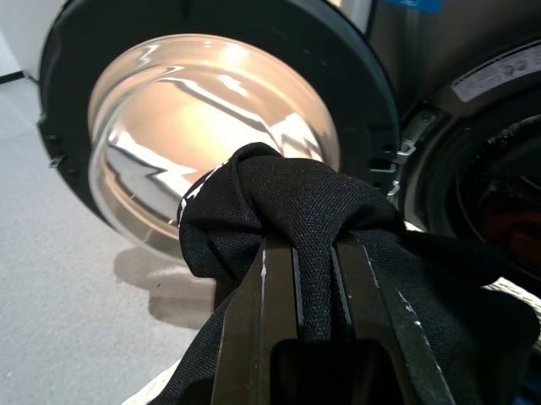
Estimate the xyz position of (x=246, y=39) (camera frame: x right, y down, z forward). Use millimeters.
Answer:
(-19, -148, 293)

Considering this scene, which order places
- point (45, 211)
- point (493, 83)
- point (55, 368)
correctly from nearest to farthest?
point (493, 83) < point (55, 368) < point (45, 211)

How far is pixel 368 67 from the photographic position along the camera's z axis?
305mm

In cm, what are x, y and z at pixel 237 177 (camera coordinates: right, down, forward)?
(-1.2, -1.1, 13.6)

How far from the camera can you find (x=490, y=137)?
338 mm

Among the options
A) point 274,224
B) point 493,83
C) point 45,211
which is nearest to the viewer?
point 274,224

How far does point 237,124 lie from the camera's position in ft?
1.04

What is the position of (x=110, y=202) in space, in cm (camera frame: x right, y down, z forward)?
(-18.0, -0.4, 37.5)

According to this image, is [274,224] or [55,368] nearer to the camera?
[274,224]

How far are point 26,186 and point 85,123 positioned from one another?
2.662 ft

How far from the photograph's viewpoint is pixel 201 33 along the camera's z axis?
29.1 centimetres

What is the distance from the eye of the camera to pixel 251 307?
0.08 meters

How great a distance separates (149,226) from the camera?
39.8cm

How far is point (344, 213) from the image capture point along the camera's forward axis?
0.11 metres

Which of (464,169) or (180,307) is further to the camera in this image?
(180,307)

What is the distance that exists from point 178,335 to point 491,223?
600mm

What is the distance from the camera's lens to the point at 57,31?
30.1 cm

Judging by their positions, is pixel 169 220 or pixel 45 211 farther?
pixel 45 211

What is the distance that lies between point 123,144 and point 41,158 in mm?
987

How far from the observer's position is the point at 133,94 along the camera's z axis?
1.010ft

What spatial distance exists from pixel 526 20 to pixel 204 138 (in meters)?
0.29

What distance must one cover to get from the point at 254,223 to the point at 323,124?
0.24 metres

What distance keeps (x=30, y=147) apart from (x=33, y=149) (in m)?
0.02
